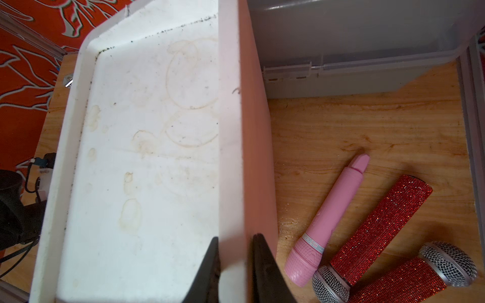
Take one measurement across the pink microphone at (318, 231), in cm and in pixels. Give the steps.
Physical span ≈ 22.9 cm
Opposite edges: (293, 282), (357, 155)
Apparent span = sqrt((357 - 293)^2 + (282 - 155)^2) = 142 px
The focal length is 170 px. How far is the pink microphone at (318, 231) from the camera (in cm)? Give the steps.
Distance from the camera = focal length * physical span / apparent span = 170 * 22.9 / 142 = 27.4 cm
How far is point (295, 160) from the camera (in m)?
0.344
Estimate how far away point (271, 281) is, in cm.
6.4
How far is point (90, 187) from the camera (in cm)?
15.2
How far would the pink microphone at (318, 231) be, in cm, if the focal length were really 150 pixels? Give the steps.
Distance from the camera = focal length * physical span / apparent span = 150 * 22.9 / 142 = 24.2 cm
